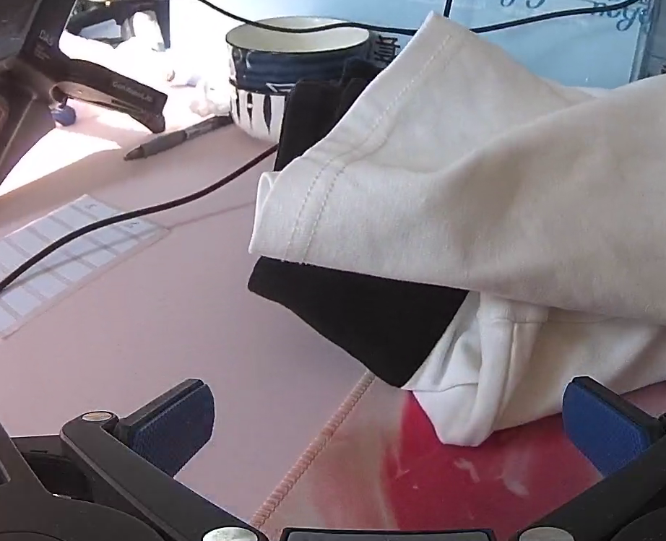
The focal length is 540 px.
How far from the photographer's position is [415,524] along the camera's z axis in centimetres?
15.3

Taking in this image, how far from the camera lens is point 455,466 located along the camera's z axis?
17.2 centimetres

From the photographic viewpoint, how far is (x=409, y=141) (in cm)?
18.2

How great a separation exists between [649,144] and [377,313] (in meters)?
0.133

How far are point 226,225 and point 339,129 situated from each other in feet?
0.457

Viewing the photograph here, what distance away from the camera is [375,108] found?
0.185 metres

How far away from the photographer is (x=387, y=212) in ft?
0.504

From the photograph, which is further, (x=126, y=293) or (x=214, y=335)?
(x=126, y=293)

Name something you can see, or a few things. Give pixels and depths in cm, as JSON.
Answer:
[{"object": "dark bowl", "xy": [295, 58], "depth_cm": 35.2}, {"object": "marker", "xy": [179, 138], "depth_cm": 41.7}, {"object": "black garment", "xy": [367, 318], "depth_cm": 18.7}, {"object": "white garment", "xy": [569, 203], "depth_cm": 16.9}, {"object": "label sheet", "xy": [49, 261], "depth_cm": 27.1}, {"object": "handheld scanner", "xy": [6, 73], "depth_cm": 30.1}]

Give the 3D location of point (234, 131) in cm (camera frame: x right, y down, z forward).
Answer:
(-8.4, -11.5, 43.6)

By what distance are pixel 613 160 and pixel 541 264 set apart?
0.198 ft

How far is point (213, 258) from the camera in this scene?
0.279 metres

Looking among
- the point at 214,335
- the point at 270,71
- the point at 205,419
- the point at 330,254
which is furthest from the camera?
the point at 270,71

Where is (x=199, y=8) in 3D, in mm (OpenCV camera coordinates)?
(-146, -271, 506)

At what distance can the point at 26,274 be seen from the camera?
26.0cm

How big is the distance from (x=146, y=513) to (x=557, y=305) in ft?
0.461

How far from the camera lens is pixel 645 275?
0.545 feet

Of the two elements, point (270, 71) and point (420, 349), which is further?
point (270, 71)
